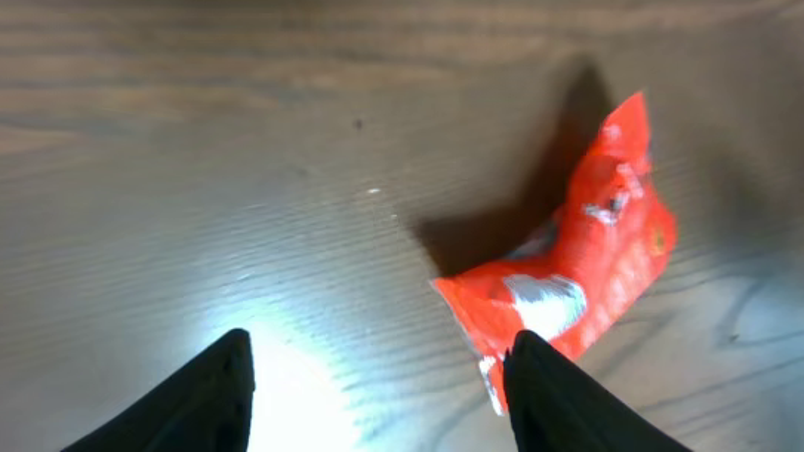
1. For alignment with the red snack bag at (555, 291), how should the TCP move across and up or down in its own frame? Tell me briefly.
Shift 8.6 cm right and 7.4 cm down.
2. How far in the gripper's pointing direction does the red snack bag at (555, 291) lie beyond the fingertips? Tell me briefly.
That'd be 11.3 cm.
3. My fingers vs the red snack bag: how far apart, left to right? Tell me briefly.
It's 8.6 cm right.
